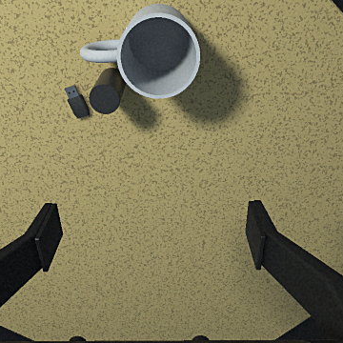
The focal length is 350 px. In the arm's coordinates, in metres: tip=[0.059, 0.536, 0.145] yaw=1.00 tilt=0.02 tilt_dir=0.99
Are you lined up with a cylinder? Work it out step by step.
Cylinder: at (107, 91)
Going straight down, the gripper lands at: (157, 85)
Error right in the picture ≈ -0.044 m
Error up in the picture ≈ 0.013 m
Picture right, in the arm's axes = (cos(yaw), sin(yaw)) = (cos(1.00), sin(1.00)) = (0.540, 0.841)
Picture up, in the arm's axes = (-sin(yaw), cos(yaw)) = (-0.841, 0.540)
Move = error right × picture right + error up × picture up = -0.044 × (0.540, 0.841) + 0.013 × (-0.841, 0.540) = (-0.035, -0.030) m
Goal = tip + move = (0.059, 0.536) + (-0.035, -0.030) = (0.024, 0.506) m
Distance to move = √((-0.035)² + (-0.030)²) = 0.046 m
Lined up (within 0.02 m)? 0.046 ≥ 0.02, so no
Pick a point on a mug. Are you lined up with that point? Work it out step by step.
Mug: at (151, 53)
Going straight down, the gripper lands at: (157, 85)
Error right in the picture ≈ -0.004 m
Error up in the picture ≈ 0.034 m
Picture right, in the arm's axes = (cos(yaw), sin(yaw)) = (cos(1.00), sin(1.00)) = (0.540, 0.841)
Picture up, in the arm's axes = (-sin(yaw), cos(yaw)) = (-0.841, 0.540)
Move = error right × picture right + error up × picture up = -0.004 × (0.540, 0.841) + 0.034 × (-0.841, 0.540) = (-0.031, 0.015) m
Goal = tip + move = (0.059, 0.536) + (-0.031, 0.015) = (0.028, 0.551) m
Distance to move = √((-0.031)² + 0.015²) = 0.034 m
Lined up (within 0.02 m)? 0.034 ≥ 0.02, so no
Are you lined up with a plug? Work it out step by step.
Plug: at (76, 102)
Going straight down, the gripper lands at: (157, 85)
Error right in the picture ≈ -0.087 m
Error up in the picture ≈ -0.014 m
Picture right, in the arm's axes = (cos(yaw), sin(yaw)) = (cos(1.00), sin(1.00)) = (0.540, 0.841)
Picture up, in the arm's axes = (-sin(yaw), cos(yaw)) = (-0.841, 0.540)
Move = error right × picture right + error up × picture up = -0.087 × (0.540, 0.841) + (-0.014) × (-0.841, 0.540) = (-0.035, -0.081) m
Goal = tip + move = (0.059, 0.536) + (-0.035, -0.081) = (0.024, 0.455) m
Distance to move = √((-0.035)² + (-0.081)²) = 0.088 m
Lined up (within 0.02 m)? 0.088 ≥ 0.02, so no
